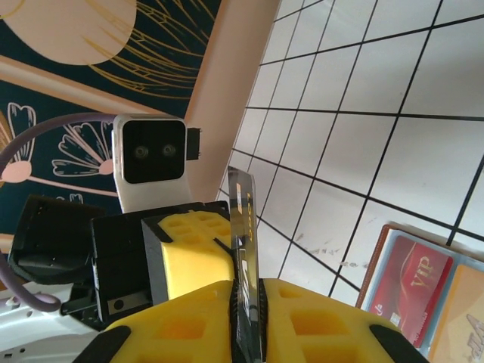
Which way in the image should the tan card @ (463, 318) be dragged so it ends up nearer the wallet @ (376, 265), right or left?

left

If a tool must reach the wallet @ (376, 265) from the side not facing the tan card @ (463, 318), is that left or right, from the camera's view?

left

